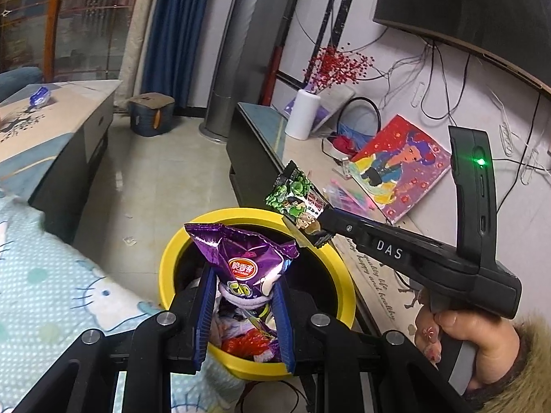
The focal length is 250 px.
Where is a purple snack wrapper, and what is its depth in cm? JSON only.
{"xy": [248, 261], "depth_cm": 11.8}
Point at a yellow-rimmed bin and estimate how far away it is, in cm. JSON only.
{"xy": [319, 272], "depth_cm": 38.8}
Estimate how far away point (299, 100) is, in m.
0.885
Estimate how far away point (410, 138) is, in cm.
66.9
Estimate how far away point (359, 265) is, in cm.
49.0
